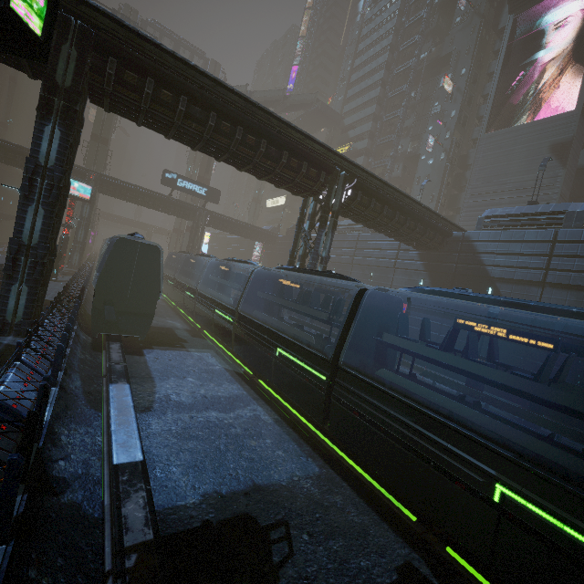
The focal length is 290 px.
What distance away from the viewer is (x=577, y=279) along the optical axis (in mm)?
18109

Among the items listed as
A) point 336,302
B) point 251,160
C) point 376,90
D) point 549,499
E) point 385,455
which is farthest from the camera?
point 376,90

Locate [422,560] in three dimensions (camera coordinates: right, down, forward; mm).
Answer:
(2971, 6140, 6672)

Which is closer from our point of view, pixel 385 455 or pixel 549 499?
pixel 549 499

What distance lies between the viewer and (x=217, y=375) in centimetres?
1510

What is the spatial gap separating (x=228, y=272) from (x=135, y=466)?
602 inches

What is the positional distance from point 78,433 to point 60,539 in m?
3.33

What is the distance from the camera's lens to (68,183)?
13383mm

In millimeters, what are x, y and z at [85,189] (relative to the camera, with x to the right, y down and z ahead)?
(-20084, -9976, 28375)

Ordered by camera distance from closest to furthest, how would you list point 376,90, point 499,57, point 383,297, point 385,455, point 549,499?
point 549,499 → point 385,455 → point 383,297 → point 499,57 → point 376,90

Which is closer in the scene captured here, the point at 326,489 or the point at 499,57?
the point at 326,489

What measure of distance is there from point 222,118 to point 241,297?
9.01 m

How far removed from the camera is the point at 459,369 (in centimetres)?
699

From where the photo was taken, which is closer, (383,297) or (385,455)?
(385,455)

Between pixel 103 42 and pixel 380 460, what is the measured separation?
16862 millimetres

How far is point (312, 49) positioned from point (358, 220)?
261 ft

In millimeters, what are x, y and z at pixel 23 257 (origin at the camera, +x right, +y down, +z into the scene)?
(-10059, -1281, 10930)

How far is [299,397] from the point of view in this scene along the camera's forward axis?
1092cm

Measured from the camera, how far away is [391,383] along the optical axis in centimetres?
870

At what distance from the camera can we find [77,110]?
11.2 meters

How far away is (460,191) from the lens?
41.5 meters

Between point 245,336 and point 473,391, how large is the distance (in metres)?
10.1

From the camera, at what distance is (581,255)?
59.5 feet
